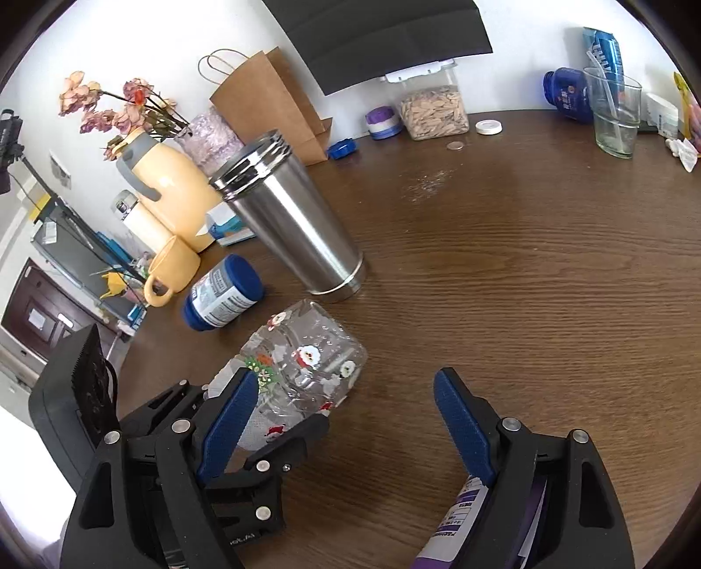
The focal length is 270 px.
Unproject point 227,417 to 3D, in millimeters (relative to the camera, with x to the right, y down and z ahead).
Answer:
(-40, 41, 78)

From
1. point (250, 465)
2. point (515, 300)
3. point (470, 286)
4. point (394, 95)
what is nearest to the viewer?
point (250, 465)

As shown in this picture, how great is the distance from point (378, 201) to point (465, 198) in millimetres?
107

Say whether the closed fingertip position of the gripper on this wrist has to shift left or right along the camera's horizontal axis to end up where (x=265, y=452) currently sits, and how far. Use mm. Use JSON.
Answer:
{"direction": "left", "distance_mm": 42}

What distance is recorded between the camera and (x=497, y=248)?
0.196 m

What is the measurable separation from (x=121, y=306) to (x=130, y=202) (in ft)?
7.892

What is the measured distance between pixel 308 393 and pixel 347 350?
0.032m

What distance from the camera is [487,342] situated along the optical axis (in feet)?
0.529

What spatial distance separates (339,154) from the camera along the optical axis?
17.07 inches

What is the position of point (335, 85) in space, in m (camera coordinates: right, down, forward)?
(-0.017, -0.298, 0.295)

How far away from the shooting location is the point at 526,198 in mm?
207

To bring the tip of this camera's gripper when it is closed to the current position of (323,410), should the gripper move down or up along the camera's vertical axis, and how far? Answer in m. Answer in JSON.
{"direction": "down", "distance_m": 0.027}

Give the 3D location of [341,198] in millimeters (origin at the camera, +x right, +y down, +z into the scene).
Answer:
(-7, -134, 353)

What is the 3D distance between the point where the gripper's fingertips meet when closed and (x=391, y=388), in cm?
6.2

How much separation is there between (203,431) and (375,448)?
0.124m

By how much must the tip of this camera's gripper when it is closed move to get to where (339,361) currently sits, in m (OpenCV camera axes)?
(-0.005, -0.001, 0.012)

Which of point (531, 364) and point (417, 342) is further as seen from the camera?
point (417, 342)

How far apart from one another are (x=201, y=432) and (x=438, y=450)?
134 mm

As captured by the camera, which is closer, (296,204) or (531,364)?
(531,364)

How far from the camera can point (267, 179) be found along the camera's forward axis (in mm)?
157

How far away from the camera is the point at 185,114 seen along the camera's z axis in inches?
18.02

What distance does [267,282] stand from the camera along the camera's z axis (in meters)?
0.319

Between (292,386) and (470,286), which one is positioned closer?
(292,386)

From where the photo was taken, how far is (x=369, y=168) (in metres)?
0.371

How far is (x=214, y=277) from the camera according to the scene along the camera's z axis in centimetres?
26.6

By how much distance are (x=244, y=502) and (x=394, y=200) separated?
0.308m

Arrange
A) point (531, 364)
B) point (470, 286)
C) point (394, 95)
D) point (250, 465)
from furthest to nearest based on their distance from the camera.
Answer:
point (394, 95)
point (470, 286)
point (531, 364)
point (250, 465)
